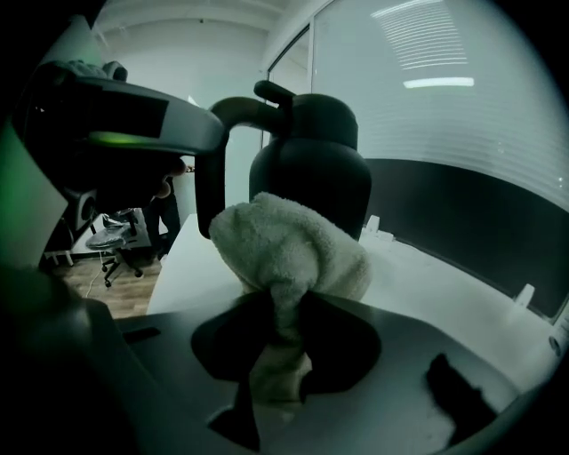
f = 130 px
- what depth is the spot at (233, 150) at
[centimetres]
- 129.7 centimetres.
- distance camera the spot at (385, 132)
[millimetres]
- 354 millimetres.
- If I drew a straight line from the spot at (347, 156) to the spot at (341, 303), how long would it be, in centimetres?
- 10.7 centimetres.
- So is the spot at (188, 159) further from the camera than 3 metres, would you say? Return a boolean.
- False
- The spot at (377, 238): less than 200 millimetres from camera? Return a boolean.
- False
